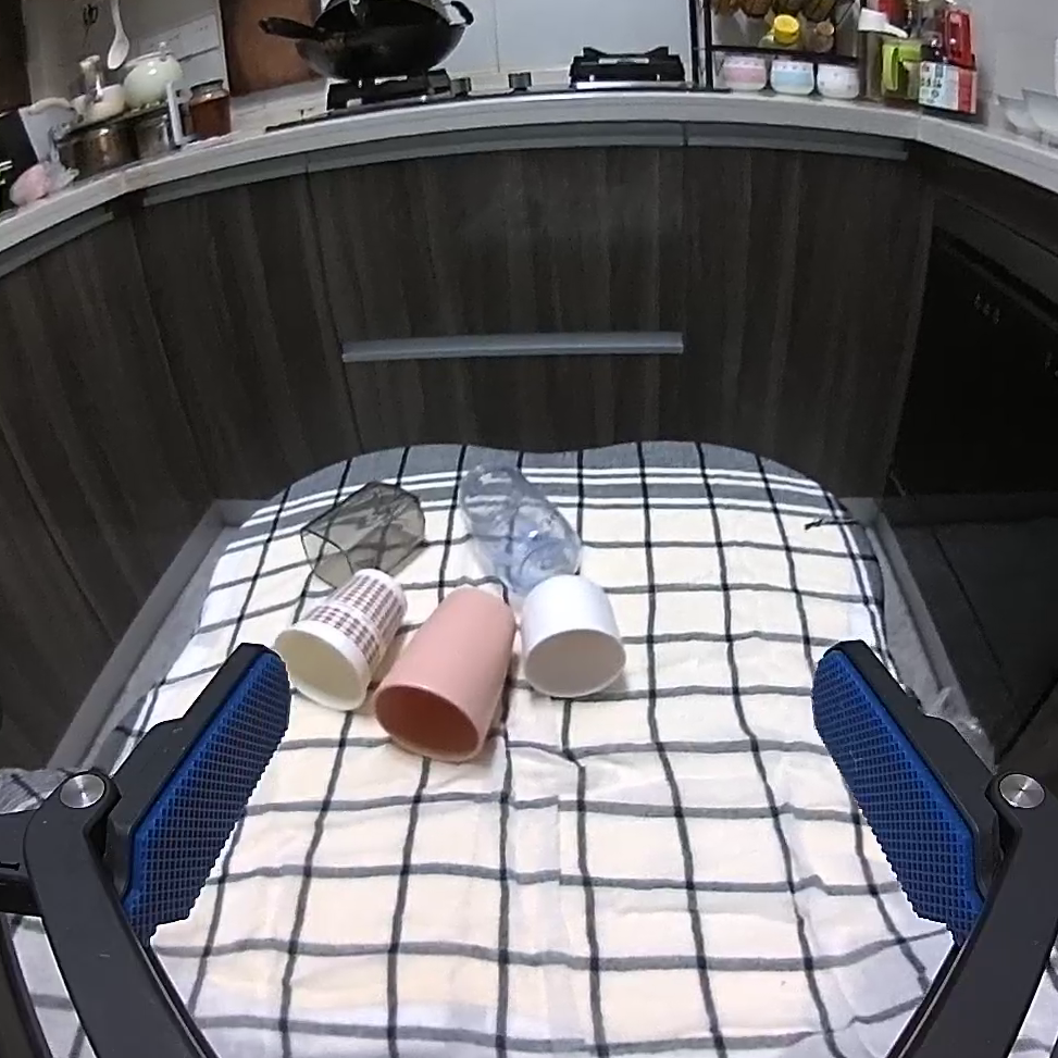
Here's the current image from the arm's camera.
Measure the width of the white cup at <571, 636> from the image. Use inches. My estimate is 2.6 in.
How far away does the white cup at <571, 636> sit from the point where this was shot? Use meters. About 0.423 m from the camera.
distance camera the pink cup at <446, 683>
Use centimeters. It's roughly 38.5 cm from the lens.
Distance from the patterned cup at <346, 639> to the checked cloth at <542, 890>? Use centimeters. About 20.8 cm apart.
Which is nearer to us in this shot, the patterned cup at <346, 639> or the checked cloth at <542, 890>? The checked cloth is nearer the lens.
